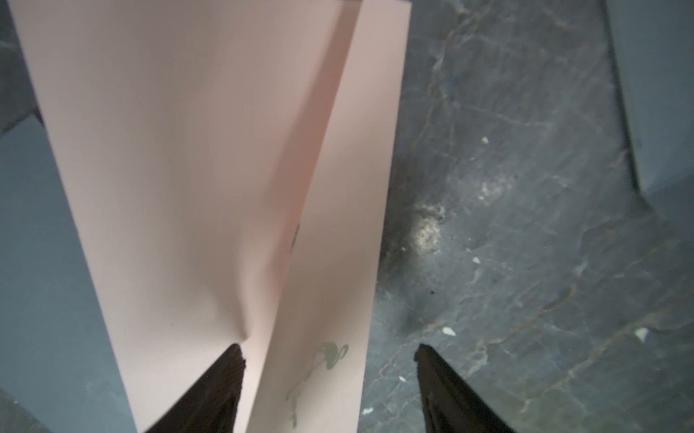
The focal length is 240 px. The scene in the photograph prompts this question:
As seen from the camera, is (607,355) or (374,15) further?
(607,355)

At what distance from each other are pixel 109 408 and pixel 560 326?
0.214 meters

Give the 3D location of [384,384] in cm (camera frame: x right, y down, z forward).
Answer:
(2.4, 7.5, 11.6)

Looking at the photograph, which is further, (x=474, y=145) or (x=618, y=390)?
(x=618, y=390)

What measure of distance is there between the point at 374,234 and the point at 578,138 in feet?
0.230

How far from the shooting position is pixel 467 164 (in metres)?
0.080

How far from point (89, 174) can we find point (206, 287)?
0.054m

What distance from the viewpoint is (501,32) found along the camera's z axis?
0.068 metres

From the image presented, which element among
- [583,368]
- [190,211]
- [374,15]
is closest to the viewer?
[374,15]

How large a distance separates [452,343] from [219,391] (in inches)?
3.67

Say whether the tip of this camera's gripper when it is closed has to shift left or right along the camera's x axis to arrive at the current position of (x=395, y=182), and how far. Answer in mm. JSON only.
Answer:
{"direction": "right", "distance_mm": 20}

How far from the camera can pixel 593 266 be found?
0.301 feet

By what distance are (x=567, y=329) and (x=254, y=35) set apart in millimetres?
156

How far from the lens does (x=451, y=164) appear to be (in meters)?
0.081

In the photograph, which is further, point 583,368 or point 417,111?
point 583,368

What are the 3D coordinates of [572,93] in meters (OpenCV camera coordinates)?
(0.071, -0.035, 0.073)

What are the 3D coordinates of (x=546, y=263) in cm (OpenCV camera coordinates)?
(8.1, 1.6, 9.2)

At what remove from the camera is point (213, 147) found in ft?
0.262

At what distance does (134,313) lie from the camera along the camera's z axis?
0.102 meters

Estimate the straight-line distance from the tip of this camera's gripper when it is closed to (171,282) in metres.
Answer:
0.071

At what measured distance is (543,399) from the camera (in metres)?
0.116

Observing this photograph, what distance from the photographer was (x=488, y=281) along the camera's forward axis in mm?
95

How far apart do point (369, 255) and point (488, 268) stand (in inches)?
1.84

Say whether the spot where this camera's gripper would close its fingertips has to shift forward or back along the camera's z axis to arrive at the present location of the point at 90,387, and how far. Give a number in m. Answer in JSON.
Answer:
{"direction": "forward", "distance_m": 0.022}

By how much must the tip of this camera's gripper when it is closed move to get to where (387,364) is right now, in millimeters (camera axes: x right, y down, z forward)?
(24, 13, 16)

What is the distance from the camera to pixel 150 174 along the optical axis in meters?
0.083

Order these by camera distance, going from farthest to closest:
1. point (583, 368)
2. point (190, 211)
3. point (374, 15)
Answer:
point (583, 368), point (190, 211), point (374, 15)
